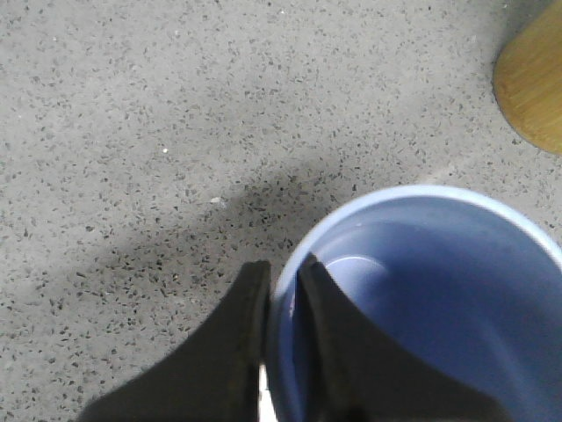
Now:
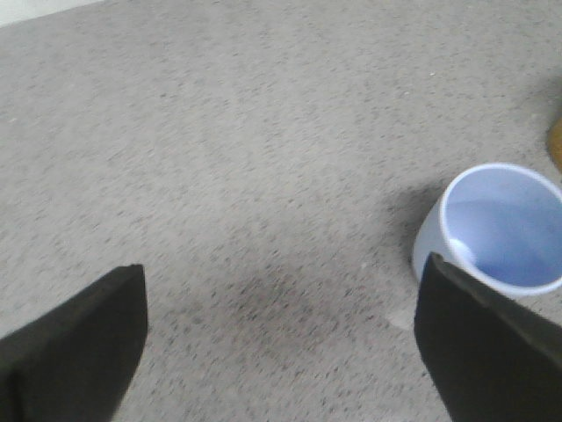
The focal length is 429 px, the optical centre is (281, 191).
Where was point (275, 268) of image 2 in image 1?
[68, 357]
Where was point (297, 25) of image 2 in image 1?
out of view
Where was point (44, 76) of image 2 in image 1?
out of view
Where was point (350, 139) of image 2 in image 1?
[193, 101]
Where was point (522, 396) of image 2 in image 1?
on the gripper
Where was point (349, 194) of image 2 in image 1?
[196, 202]
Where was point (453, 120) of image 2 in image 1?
[357, 56]
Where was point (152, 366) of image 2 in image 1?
out of view
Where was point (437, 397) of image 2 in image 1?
out of view
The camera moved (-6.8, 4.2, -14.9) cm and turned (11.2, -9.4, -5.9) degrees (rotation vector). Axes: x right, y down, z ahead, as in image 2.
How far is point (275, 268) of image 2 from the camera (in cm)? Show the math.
Same point in image 1: (68, 357)
Lens distortion: small
Without the rotation = (68, 357) rotated by (-11.2, 9.4, 5.9) degrees = (115, 425)
Shift in x = 115 - 275 = -160 px
Pixels from centre = 115 - 281 = -166 px
Depth = (focal length * move right - pixels from centre * move ahead) / shift = (429 * (-6.8) - (-166) * (-14.9)) / (-160) = (-2917.2 - 2473.4) / (-160) = -5390.6 / (-160) = 33.7 cm
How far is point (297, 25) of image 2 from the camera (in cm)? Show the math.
Same point in image 1: out of view, so can't triangulate
Depth by eye: about 43.7 cm
